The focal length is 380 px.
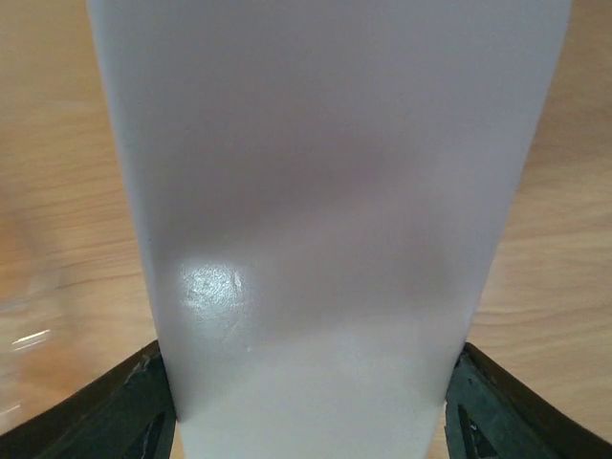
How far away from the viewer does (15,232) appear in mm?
155

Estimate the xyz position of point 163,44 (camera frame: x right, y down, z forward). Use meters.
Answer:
(-0.020, -0.025, 0.051)

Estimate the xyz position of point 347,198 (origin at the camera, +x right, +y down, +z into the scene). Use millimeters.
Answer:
(7, -5, 63)

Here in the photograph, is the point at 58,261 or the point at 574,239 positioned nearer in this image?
the point at 574,239

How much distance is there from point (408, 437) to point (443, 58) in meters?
0.090

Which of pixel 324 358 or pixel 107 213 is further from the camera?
pixel 107 213

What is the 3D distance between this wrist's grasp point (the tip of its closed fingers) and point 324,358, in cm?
1.7

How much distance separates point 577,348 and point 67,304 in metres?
0.212

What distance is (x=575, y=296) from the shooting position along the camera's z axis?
128mm

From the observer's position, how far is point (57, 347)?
18.4cm

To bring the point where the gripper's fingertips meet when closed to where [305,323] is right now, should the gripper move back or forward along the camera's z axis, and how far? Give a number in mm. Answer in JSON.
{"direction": "back", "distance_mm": 21}

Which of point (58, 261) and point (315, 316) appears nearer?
point (315, 316)

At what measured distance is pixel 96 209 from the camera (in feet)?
0.470

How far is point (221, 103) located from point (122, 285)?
0.426 feet

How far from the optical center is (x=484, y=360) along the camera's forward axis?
83 mm

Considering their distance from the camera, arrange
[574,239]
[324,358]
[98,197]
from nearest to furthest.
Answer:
[324,358]
[574,239]
[98,197]

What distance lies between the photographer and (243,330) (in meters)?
0.074

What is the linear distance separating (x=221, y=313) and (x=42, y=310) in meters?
0.150

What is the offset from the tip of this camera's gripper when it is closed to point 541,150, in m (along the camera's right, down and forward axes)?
(0.067, -0.055, 0.013)

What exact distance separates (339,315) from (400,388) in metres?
0.028

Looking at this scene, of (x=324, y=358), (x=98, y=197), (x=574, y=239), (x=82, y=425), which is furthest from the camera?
(x=98, y=197)

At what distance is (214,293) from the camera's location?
0.070 m

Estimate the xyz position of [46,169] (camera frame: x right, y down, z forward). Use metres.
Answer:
(-0.097, -0.022, 0.138)

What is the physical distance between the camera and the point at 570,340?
13.6cm

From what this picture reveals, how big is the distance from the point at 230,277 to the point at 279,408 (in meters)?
0.038

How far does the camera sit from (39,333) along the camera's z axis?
182 millimetres

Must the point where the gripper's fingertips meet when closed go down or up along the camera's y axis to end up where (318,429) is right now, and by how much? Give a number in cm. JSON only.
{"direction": "down", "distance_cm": 1.7}
